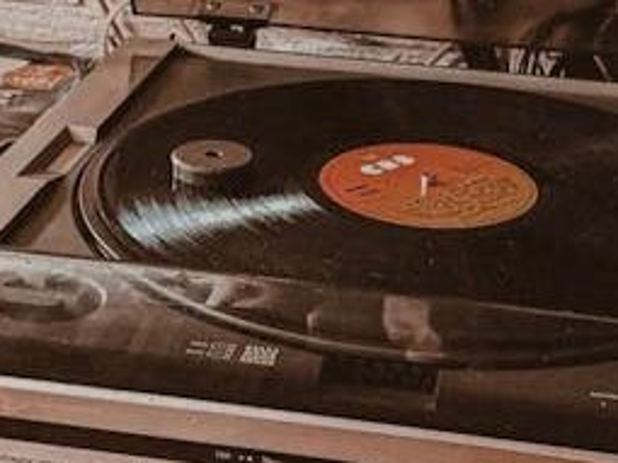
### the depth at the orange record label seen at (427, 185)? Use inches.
41.5

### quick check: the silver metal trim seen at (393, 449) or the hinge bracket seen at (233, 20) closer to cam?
silver metal trim

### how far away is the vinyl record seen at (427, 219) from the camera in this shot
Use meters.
1.018

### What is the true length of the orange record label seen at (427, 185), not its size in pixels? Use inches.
3.8

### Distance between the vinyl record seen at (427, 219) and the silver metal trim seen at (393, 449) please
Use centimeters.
13.5

